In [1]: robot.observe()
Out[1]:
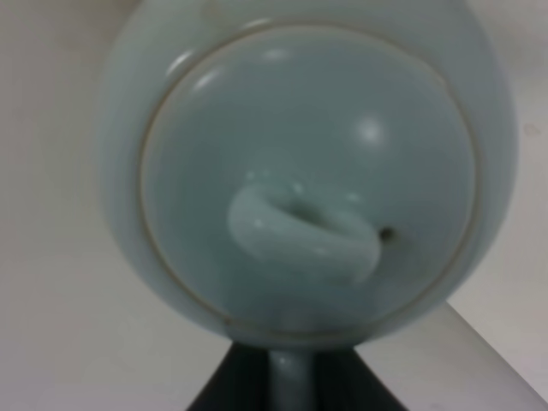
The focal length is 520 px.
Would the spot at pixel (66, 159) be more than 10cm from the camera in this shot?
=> yes
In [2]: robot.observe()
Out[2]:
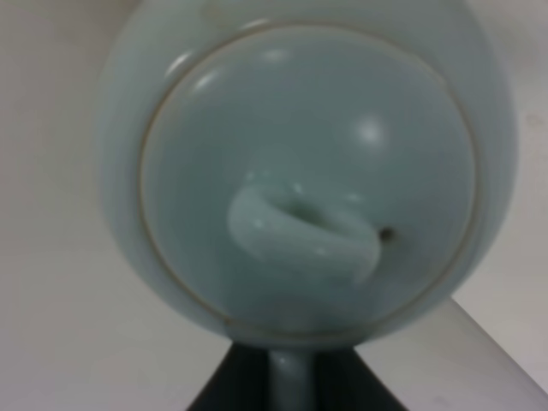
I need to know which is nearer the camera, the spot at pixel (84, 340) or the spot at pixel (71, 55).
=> Going with the spot at pixel (71, 55).
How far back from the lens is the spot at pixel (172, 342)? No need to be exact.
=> 31cm.
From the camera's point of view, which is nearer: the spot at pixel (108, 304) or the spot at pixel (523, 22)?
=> The spot at pixel (523, 22) sits closer.
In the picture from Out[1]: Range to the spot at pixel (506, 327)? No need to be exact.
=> Maybe 32cm.
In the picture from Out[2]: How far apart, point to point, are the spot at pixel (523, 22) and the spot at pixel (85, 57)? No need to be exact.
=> Approximately 19cm.
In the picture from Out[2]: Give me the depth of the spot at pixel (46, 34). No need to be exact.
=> I'd estimate 24cm.
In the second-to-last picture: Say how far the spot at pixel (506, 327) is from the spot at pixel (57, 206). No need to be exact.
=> Roughly 27cm in a straight line.
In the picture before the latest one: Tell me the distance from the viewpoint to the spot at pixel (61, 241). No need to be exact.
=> Somewhere near 28cm.
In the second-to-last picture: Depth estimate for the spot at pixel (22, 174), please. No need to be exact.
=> Somewhere near 27cm.
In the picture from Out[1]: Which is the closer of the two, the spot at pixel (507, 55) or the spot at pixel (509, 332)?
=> The nearer one is the spot at pixel (507, 55).
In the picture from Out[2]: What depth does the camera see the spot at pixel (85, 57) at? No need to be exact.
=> It's 25cm away.
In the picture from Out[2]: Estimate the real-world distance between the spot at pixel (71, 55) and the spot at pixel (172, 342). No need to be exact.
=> Roughly 17cm.
